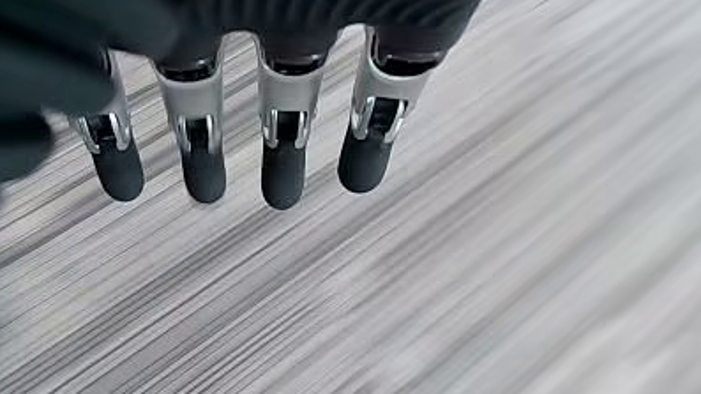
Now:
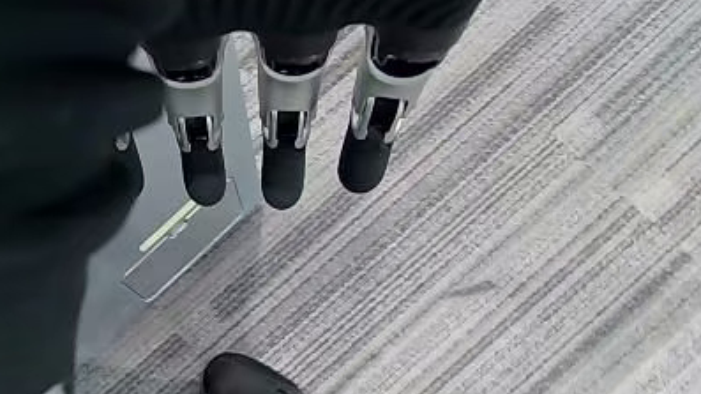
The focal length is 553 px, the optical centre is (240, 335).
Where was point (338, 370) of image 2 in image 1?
out of view
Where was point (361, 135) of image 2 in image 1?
on the gripper
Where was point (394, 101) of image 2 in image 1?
on the gripper
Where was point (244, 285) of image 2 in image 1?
out of view
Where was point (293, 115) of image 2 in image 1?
on the gripper
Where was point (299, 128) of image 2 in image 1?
on the gripper
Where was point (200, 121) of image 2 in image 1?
on the gripper
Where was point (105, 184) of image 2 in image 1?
on the gripper
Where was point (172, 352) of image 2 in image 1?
out of view
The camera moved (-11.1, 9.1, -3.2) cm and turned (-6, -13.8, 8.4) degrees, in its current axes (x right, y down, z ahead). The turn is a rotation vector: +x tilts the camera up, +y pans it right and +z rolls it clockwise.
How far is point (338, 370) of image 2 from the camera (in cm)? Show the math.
Same point in image 1: out of view, so can't triangulate
Depth by eye ≈ 55.8 cm
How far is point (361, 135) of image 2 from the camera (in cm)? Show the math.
Same point in image 1: it moves with the camera, so can't triangulate
Depth by eye ≈ 16.0 cm
